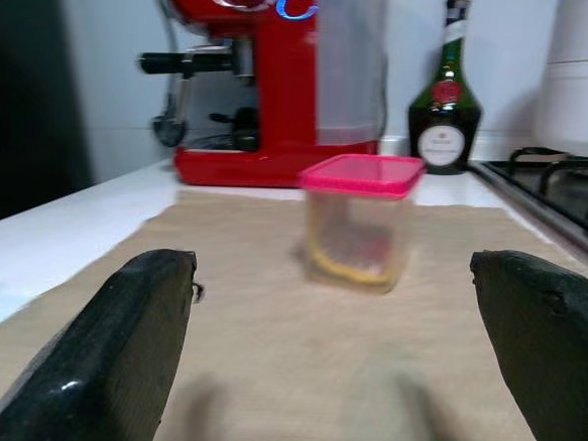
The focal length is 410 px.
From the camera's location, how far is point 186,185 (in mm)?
496

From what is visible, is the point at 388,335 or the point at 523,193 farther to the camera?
the point at 523,193

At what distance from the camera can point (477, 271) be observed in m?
0.101

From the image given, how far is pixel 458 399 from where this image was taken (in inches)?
5.76

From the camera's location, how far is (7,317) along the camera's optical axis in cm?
20.1

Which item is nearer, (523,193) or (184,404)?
(184,404)

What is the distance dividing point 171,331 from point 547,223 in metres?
0.340

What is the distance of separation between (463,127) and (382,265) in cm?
37.2

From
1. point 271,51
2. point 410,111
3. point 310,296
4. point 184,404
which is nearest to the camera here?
point 184,404

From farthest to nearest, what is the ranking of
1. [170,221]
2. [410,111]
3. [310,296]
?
[410,111] → [170,221] → [310,296]

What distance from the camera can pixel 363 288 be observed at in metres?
0.226

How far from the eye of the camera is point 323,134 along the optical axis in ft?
1.499

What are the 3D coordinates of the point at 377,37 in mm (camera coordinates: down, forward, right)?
(-201, 447, 93)

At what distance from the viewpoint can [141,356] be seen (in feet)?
0.226

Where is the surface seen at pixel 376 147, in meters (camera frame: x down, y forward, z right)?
(-0.092, 0.512, 0.105)

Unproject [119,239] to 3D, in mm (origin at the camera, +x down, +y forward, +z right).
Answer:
(14, 312, -131)

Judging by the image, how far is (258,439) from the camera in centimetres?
13.6

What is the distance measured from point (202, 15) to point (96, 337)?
450 mm

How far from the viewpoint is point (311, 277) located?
0.793ft

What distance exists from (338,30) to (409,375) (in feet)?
1.204

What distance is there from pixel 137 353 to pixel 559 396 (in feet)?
0.232

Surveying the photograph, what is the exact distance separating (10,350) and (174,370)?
130mm

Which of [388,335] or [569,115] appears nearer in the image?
[388,335]
